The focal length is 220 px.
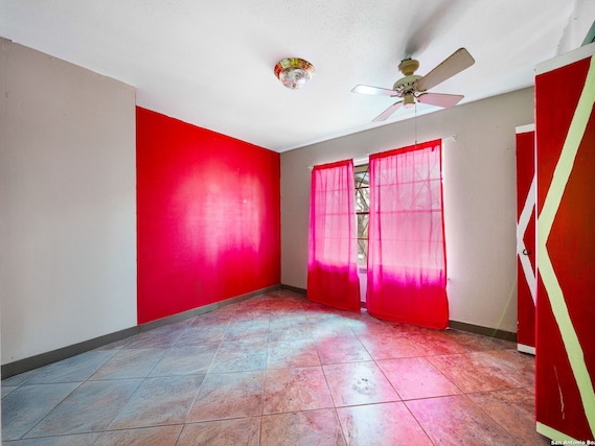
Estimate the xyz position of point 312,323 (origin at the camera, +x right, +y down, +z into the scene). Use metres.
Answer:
(0.20, 1.27, 2.77)

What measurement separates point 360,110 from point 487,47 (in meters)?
1.23

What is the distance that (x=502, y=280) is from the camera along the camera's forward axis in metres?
2.20

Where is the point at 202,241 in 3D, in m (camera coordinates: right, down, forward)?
(-1.32, 0.27, 3.16)

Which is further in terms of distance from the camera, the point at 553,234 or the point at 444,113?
the point at 444,113

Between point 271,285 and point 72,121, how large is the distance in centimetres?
331

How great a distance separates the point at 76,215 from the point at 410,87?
3098mm

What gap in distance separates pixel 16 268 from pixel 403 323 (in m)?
3.71

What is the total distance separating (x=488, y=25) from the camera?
1466mm

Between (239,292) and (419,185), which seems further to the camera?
(239,292)

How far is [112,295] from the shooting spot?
88.6 inches

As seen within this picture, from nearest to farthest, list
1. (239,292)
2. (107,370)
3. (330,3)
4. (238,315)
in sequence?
(330,3) → (107,370) → (238,315) → (239,292)

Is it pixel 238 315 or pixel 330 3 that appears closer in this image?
pixel 330 3

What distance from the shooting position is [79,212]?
208cm

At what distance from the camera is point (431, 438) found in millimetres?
1203

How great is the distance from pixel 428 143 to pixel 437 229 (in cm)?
103

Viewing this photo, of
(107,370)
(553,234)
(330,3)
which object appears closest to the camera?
(553,234)

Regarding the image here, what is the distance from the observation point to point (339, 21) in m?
1.48

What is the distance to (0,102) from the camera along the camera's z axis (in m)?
1.74

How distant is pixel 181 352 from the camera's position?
7.06 feet

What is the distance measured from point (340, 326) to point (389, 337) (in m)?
0.58

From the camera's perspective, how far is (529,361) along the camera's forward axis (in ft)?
5.96

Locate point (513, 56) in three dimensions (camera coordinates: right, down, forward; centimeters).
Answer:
(180, -138, 174)
